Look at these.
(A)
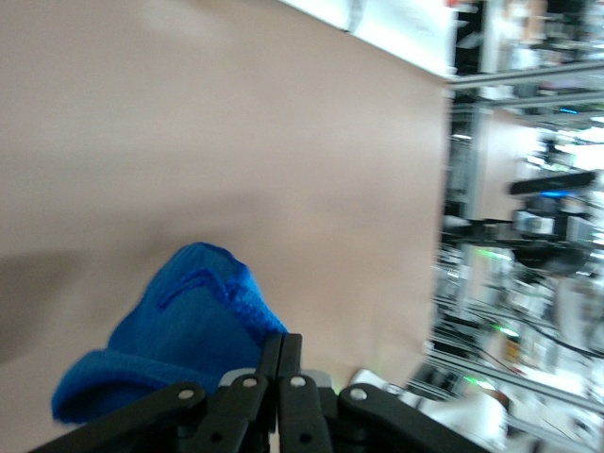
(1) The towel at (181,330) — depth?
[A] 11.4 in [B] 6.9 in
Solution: [B]
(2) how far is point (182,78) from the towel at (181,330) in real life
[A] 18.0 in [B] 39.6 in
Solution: [A]
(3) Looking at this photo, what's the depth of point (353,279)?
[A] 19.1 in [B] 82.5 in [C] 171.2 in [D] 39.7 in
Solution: [D]
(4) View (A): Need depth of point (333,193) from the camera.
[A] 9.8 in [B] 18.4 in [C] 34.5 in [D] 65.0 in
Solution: [C]
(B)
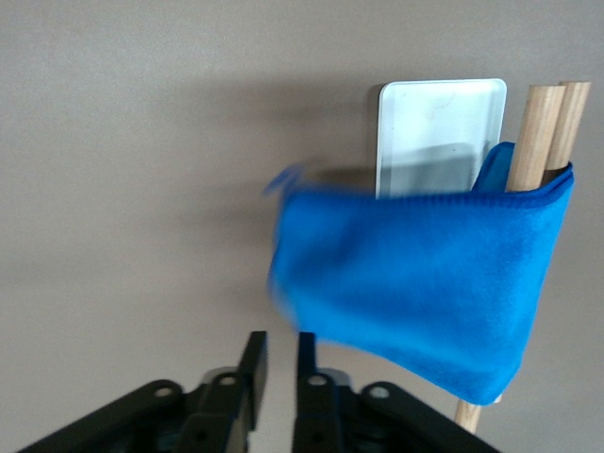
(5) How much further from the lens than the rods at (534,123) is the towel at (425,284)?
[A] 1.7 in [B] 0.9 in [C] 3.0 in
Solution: [A]
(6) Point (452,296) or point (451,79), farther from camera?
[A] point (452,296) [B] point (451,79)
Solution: [B]
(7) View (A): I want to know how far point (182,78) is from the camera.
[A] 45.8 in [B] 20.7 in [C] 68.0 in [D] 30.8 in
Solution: [B]
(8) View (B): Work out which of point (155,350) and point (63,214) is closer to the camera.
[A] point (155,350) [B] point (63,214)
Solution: [B]
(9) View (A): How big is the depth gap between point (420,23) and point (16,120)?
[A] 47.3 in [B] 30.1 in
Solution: [B]
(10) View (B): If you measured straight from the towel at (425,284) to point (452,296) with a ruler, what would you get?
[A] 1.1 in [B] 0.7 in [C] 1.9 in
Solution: [B]
